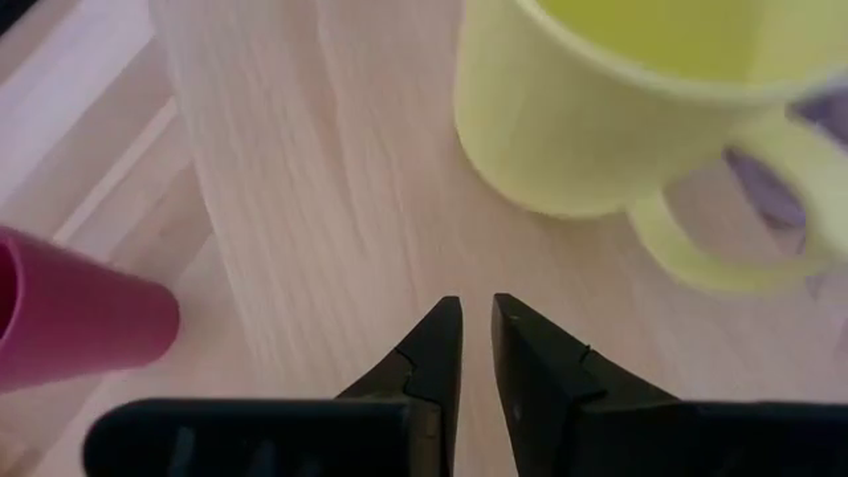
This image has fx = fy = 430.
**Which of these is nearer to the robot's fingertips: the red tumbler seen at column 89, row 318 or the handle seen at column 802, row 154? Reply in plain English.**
For the red tumbler seen at column 89, row 318 versus the handle seen at column 802, row 154, the item nearer the tool tip is the handle.

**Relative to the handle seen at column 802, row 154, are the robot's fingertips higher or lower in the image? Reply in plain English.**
The robot's fingertips are lower in the image.

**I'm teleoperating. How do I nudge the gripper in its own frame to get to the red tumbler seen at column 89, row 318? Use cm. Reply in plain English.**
Using the gripper's own axes, the move from the fingertips to the red tumbler seen at column 89, row 318 is 17.6 centimeters to the left, 5.0 centimeters down and 8.5 centimeters forward.

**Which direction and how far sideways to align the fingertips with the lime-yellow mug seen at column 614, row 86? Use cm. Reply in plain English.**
For the fingers to line up with the lime-yellow mug seen at column 614, row 86, the hand should shift 2.4 centimeters to the right.

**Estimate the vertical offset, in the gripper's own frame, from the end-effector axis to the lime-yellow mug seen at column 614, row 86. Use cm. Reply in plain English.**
The end-effector-frame vertical offset from the gripper line to the lime-yellow mug seen at column 614, row 86 comes out to 5.6 centimeters up.

